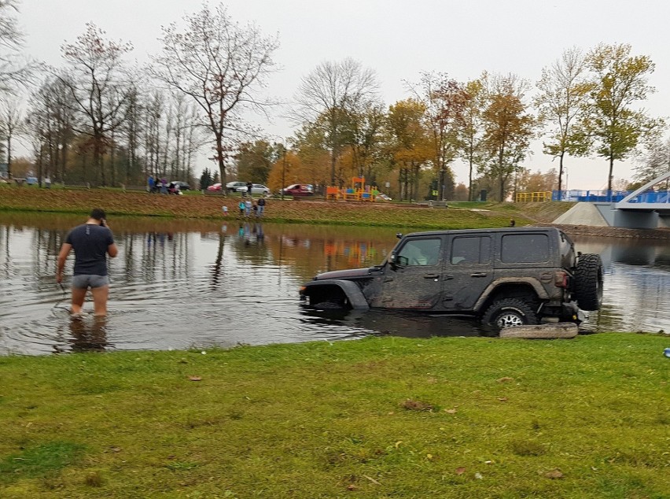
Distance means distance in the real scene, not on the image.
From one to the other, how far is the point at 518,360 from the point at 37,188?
51769 mm

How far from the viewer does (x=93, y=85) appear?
185 ft

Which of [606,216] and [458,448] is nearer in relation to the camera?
[458,448]

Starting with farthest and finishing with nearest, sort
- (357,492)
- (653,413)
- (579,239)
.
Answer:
(579,239)
(653,413)
(357,492)

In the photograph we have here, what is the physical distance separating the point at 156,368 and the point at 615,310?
35.8ft

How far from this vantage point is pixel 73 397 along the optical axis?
5.36 m

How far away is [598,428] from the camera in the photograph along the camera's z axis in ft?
14.6

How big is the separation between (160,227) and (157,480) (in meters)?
35.2

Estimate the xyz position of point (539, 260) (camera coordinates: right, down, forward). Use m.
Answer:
(3.47, 0.19, 9.99)

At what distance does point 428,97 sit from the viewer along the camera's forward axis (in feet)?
209

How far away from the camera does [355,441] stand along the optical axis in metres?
4.21

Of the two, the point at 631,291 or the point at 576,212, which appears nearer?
the point at 631,291

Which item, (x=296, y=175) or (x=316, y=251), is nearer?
(x=316, y=251)

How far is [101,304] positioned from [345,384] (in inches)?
247

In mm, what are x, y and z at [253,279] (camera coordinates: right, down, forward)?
(-2300, 856, 16672)

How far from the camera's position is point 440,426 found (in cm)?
450

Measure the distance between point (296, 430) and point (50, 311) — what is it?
335 inches

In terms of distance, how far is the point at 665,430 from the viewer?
441 centimetres

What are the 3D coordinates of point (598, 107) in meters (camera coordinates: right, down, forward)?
(25.70, -13.83, 57.47)

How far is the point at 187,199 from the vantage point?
51.2 m

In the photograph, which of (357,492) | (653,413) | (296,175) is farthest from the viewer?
(296,175)

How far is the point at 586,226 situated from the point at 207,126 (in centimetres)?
3654

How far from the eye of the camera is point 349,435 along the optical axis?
4.32m
